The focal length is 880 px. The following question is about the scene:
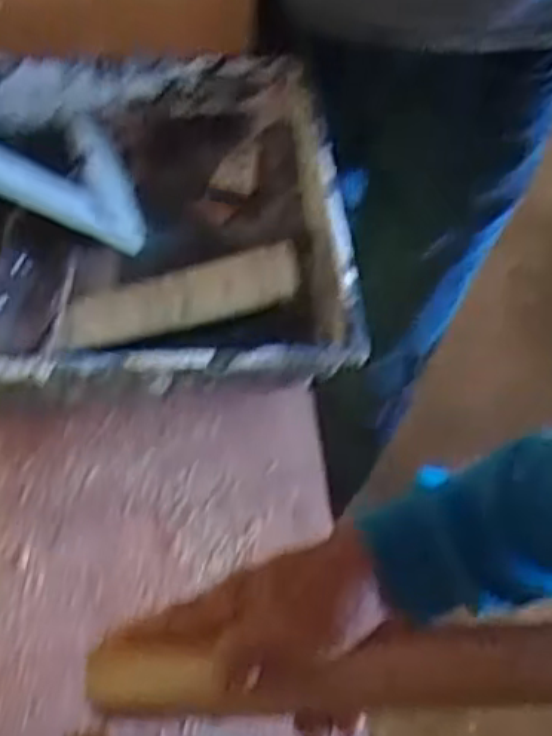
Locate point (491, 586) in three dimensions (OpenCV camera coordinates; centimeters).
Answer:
(9.9, 10.1, 41.2)

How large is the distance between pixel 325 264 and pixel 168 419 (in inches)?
6.49

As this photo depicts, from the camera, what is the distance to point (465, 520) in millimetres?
415

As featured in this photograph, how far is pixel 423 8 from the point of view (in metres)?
0.678

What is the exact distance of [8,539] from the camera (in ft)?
1.779

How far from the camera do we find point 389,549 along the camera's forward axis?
0.414 metres

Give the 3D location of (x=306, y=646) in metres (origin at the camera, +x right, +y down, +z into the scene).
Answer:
(0.014, 0.128, 0.402)

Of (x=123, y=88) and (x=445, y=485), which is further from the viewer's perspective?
(x=123, y=88)

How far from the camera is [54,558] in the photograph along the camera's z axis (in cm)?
54.3

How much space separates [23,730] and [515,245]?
4.366 ft

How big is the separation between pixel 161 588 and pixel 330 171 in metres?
0.316

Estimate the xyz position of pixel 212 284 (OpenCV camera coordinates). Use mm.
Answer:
(-42, -55, 589)

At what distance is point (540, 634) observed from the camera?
1.383 feet

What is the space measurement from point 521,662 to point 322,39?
0.501 meters

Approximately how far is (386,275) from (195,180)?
9.83 inches

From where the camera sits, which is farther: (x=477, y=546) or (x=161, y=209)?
(x=161, y=209)

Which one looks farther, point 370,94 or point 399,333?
point 399,333

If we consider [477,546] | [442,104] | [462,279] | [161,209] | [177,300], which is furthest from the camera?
[462,279]

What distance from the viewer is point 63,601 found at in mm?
526

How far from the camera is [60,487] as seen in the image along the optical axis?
56.2 centimetres

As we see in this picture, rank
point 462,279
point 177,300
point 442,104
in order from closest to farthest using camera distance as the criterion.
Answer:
1. point 177,300
2. point 442,104
3. point 462,279

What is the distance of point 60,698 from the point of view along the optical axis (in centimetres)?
49.0

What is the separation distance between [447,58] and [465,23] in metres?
0.032
